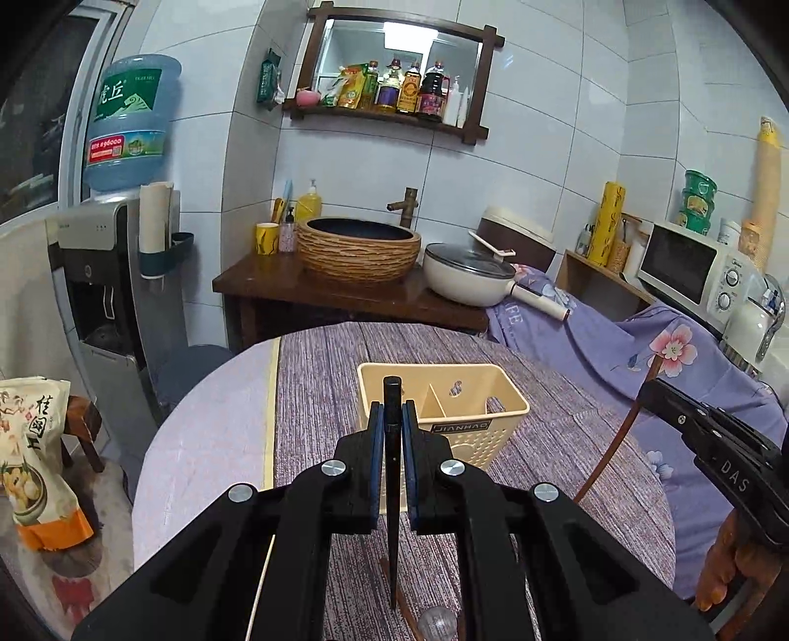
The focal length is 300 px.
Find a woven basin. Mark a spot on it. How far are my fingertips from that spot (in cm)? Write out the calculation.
Where the fingertips would meet: at (393, 410), depth ≈ 13.1 cm
Woven basin: at (351, 250), depth ≈ 74.8 cm
Forward = object depth - fingertip depth = 74.8 - 13.1 = 61.7 cm
Right of the fingertips ≈ -10.7 cm
Down from the fingertips ≈ -24.3 cm
Total distance = √(forward² + right² + down²) = √(61.7² + (-10.7)² + (-24.3)²) = 67.2 cm
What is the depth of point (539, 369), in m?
0.603
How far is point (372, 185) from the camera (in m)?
1.055
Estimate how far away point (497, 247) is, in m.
0.949
